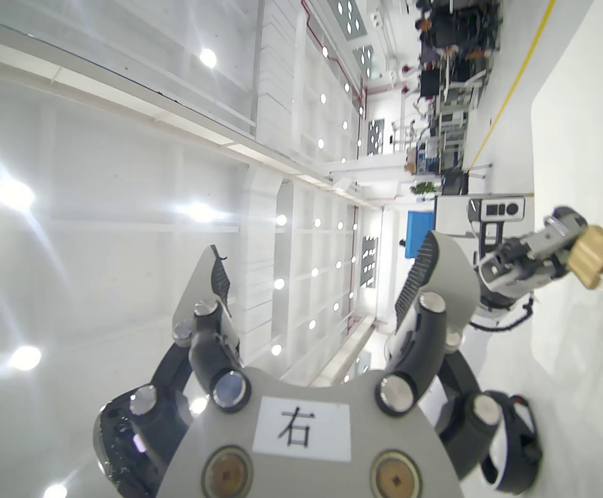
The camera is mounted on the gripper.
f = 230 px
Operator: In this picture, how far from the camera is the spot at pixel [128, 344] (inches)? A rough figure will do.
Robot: 106 inches.
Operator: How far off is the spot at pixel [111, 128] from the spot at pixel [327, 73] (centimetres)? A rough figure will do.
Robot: 542 centimetres.
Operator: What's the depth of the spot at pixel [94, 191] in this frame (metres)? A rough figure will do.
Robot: 2.30 metres.
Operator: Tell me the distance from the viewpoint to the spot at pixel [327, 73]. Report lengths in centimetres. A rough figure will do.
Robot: 587 centimetres.
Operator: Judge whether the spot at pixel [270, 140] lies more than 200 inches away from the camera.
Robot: No.
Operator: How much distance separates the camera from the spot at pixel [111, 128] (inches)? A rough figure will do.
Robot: 94 inches.
